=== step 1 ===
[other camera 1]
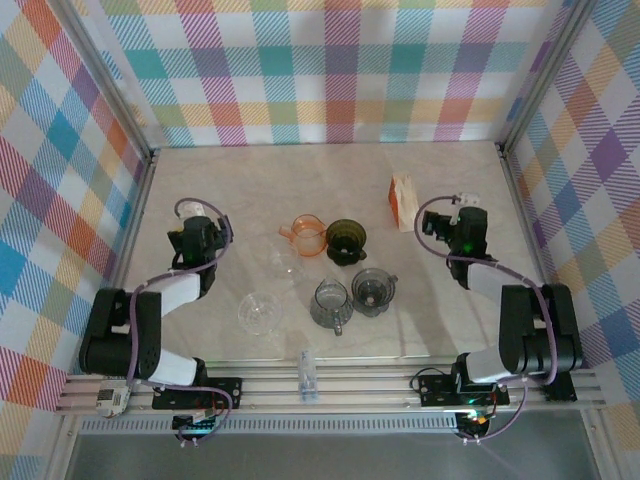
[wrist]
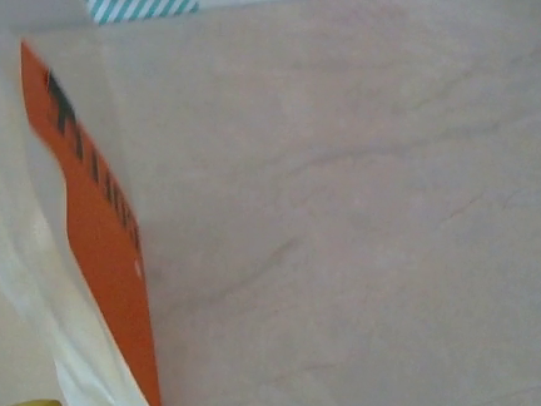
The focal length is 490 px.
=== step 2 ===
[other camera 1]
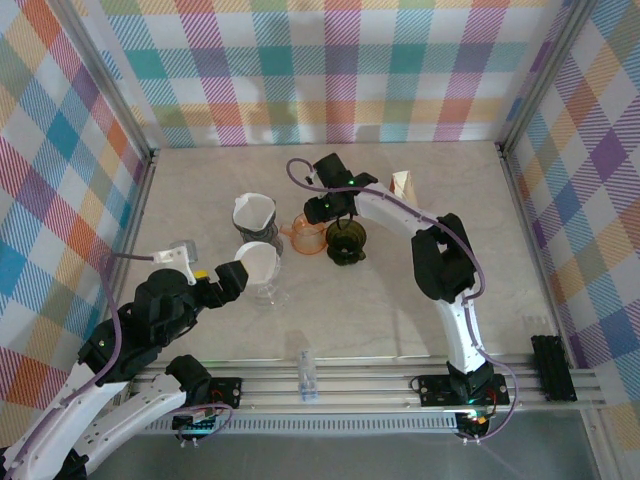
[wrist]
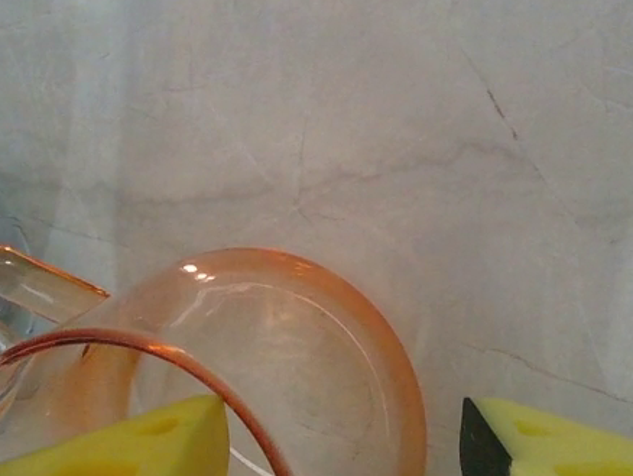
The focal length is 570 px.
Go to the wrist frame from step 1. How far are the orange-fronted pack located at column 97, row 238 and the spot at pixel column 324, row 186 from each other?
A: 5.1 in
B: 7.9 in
A
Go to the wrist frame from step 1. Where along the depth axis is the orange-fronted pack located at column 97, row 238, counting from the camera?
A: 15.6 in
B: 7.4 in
B
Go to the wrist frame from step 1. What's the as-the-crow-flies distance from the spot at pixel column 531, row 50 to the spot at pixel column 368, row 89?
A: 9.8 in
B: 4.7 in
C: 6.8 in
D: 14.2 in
B
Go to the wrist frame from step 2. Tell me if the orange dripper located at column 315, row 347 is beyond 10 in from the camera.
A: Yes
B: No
B
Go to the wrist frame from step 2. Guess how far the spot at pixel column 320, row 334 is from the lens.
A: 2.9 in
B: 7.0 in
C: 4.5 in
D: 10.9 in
B
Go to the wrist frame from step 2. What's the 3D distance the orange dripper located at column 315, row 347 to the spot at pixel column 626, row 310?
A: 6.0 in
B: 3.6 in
B
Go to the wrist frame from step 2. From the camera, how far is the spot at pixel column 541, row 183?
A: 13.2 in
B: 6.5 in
B
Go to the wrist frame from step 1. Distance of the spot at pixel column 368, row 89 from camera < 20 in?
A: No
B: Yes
B
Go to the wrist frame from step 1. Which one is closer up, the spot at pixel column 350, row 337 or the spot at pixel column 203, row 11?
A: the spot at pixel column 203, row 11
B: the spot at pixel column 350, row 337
B
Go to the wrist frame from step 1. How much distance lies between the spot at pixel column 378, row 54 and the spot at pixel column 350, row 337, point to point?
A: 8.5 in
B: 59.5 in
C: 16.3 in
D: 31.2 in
A
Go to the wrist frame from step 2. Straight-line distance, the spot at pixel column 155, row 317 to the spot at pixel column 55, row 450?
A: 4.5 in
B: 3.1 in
A
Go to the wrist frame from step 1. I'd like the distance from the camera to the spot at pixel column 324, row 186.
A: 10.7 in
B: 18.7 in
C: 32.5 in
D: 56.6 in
A
